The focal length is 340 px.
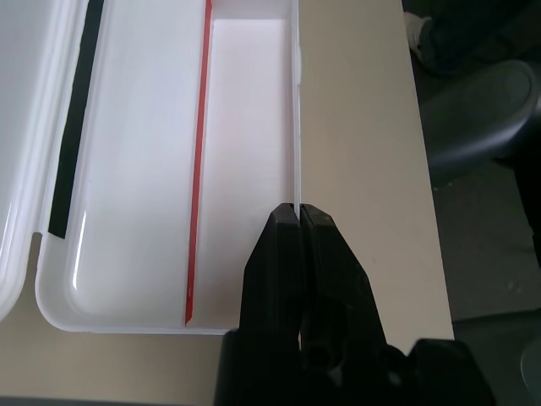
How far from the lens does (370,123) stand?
0.559 ft

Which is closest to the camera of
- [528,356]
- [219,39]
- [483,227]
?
[219,39]

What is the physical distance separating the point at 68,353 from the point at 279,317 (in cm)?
10.8

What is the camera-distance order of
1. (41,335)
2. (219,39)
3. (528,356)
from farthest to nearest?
(528,356) → (219,39) → (41,335)

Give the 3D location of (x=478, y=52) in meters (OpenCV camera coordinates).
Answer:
(0.640, -0.465, 1.015)

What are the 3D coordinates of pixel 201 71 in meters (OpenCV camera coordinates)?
(-0.033, -0.064, 0.162)

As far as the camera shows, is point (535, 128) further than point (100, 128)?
Yes

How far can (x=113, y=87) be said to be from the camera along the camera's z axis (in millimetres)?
158

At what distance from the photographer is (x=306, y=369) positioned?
6.1 cm

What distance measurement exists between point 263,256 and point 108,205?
8.6 centimetres

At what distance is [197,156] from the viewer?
15.0cm

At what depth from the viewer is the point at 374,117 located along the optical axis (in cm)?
17.2

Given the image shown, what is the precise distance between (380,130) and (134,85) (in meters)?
0.122

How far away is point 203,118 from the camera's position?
0.156 meters

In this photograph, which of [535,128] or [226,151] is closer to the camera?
[226,151]

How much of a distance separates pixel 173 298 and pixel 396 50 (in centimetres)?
17.2

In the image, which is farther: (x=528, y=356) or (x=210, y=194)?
(x=528, y=356)

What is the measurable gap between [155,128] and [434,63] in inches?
43.23

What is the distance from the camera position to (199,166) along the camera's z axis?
149 millimetres

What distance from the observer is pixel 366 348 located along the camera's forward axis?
0.066 m

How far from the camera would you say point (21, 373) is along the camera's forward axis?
0.431 feet

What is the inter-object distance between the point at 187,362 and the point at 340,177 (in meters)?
0.105

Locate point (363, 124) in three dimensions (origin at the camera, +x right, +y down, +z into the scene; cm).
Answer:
(4.8, -4.1, 17.0)
